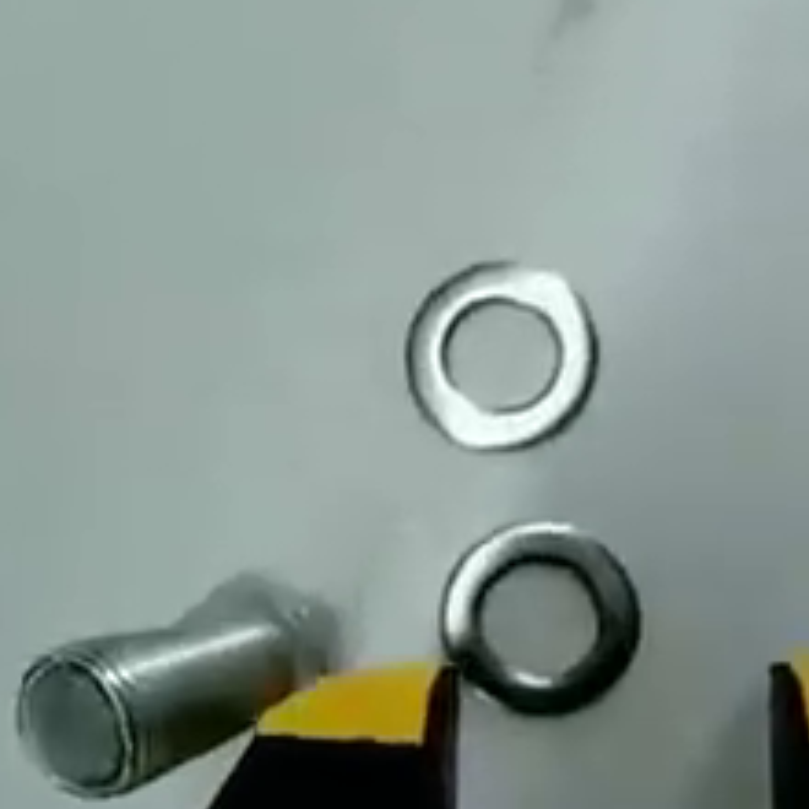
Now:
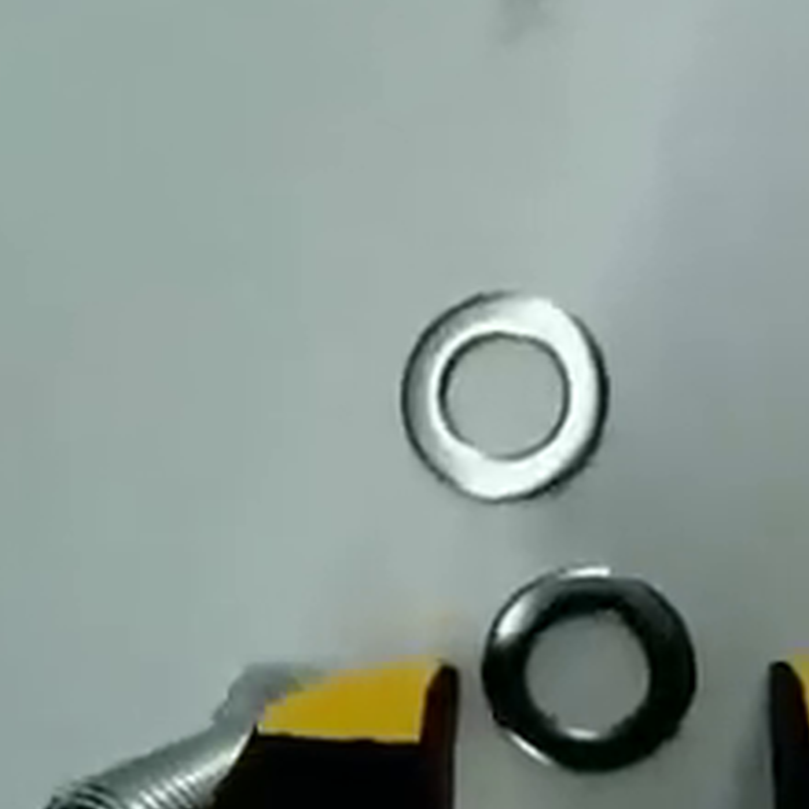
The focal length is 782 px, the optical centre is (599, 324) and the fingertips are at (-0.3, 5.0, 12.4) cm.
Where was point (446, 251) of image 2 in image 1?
[465, 220]
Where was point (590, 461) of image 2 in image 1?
[573, 424]
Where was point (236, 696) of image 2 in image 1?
[216, 598]
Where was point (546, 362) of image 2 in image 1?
[543, 330]
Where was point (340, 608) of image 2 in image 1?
[323, 540]
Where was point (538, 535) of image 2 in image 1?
[514, 485]
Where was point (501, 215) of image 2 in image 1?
[521, 195]
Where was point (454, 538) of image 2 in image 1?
[436, 481]
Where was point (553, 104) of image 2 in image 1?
[583, 105]
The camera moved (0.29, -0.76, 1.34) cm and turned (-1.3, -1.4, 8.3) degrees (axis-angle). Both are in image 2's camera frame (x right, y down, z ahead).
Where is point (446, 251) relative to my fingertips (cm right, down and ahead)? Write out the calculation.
Same point in image 1: (465, 220)
Lens distortion: small
With the camera's turn undone = (465, 220) rotated by (1.3, 1.4, -8.3) degrees = (469, 221)
Disparity in y = 221 − 251 = -30 px
Pixels from centre = 221 − 324 = -103 px
Depth = (focal length × move down − pixels from centre × move ahead) / disparity = (782 × (-0.76) − (-103) × 1.34) / (-30) = (-594.32 − (-138.02)) / (-30) = -456.3 / (-30) = 15.2 cm
Right of the camera = (x − centre x) × depth / focal length = (446 − 599) × 15.2 / 782 = -3.0 cm
Down from the camera = (y − centre y) × depth / focal length = (251 − 324) × 15.2 / 782 = -1.4 cm
From the fingertips = (right, down, depth) − fingertips = (-3.0, -1.4, 15.2) − (-0.3, 5.0, 12.4) = (-2.7, -6.4, 2.8) cm
Between the fingers? no
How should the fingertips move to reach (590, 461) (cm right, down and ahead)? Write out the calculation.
Same point in image 1: (573, 424)
Lens distortion: small
With the camera's turn undone = (573, 424) rotated by (1.3, 1.4, -8.3) degrees = (605, 407)
Disparity in y = 407 − 461 = -54 px
Pixels from centre = 407 − 324 = 83 px
Depth = (focal length × move down − pixels from centre × move ahead) / disparity = (782 × (-0.76) − 83 × 1.34) / (-54) = (-594.32 − 111.22) / (-54) = -705.54 / (-54) = 13.1 cm
Right of the camera = (x − centre x) × depth / focal length = (590 − 599) × 13.1 / 782 = -0.2 cm
Down from the camera = (y − centre y) × depth / focal length = (461 − 324) × 13.1 / 782 = 2.3 cm
From the fingertips = (right, down, depth) − fingertips = (-0.2, 2.3, 13.1) − (-0.3, 5.0, 12.4) = (0.1, -2.7, 0.7) cm
Between the fingers? no
